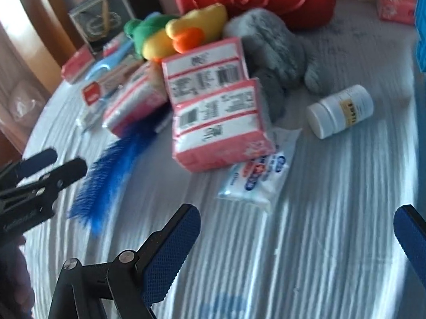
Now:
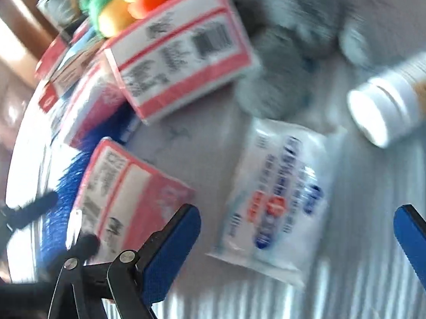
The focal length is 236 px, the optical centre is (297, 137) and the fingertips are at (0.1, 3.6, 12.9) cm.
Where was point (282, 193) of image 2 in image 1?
[263, 162]
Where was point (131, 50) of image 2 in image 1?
[179, 68]
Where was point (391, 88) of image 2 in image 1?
[327, 106]
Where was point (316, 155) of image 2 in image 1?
[284, 141]
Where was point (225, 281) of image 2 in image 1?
[224, 214]
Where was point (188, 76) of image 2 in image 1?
[210, 93]
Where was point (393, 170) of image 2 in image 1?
[332, 153]
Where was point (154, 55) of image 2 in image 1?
[192, 75]
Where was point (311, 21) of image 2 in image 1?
[286, 66]
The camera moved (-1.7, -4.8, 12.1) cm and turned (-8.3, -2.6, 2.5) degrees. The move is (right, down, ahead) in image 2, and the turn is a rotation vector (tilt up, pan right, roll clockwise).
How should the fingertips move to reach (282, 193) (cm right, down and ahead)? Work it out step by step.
Same point in image 1: (263, 162)
Lens distortion: small
Without the rotation = (263, 162) rotated by (8.3, 2.6, -2.5) degrees = (274, 129)
Disparity in y = 129 − 193 = -64 px
Pixels from centre = 129 − 137 = -8 px
Depth = (focal length × move down − pixels from centre × move ahead) ÷ disparity = (236 × (-4.8) − (-8) × 12.1) ÷ (-64) = (-1132.8 − (-96.8)) ÷ (-64) = -1036 ÷ (-64) = 16.2 cm
Right of the camera = (x − centre x) × depth ÷ focal length = (282 − 297) × 16.2 ÷ 236 = -1.0 cm
Down from the camera = (y − centre y) × depth ÷ focal length = (193 − 137) × 16.2 ÷ 236 = 3.8 cm
From the fingertips = (right, down, depth) − fingertips = (-1.0, 3.8, 16.2) − (0.1, 3.6, 12.9) = (-1.1, 0.2, 3.3) cm
Is that point where the fingertips would close? no
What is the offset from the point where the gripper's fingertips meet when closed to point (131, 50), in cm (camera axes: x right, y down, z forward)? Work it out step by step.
Same point in image 1: (179, 68)
Lens distortion: too large to triangulate
Depth by eye ≈ 14.5 cm
Right of the camera ≈ -13.3 cm
Down from the camera ≈ -7.0 cm
From the fingertips = (right, down, depth) − fingertips = (-13.3, -7.0, 14.5) − (0.1, 3.6, 12.9) = (-13.4, -10.6, 1.6) cm
Is that point where the fingertips would close? no
